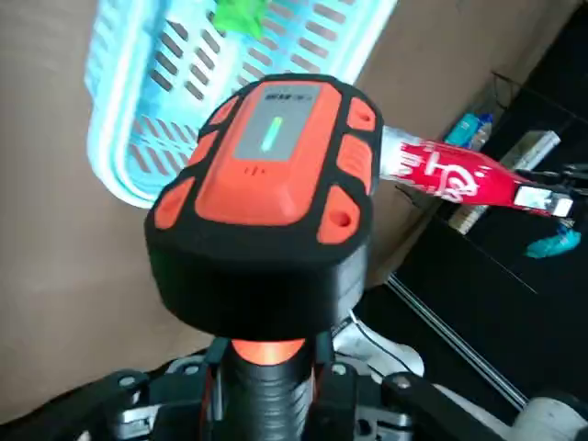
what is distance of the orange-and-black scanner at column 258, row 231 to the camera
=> approx. 9.5 centimeters
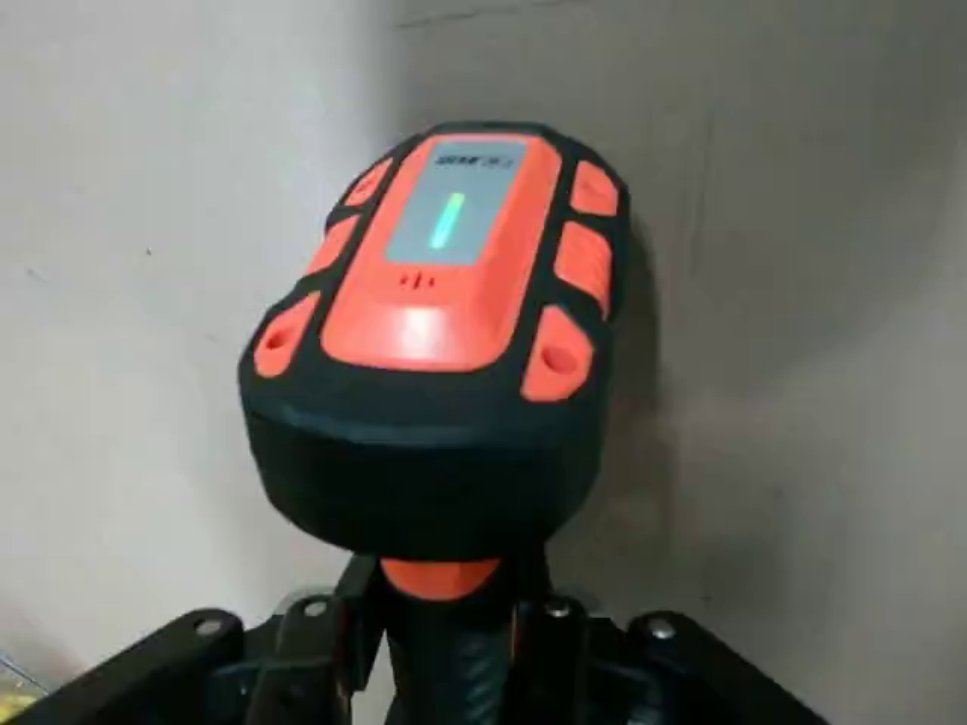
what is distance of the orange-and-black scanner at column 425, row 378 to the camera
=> approx. 9.0 centimeters
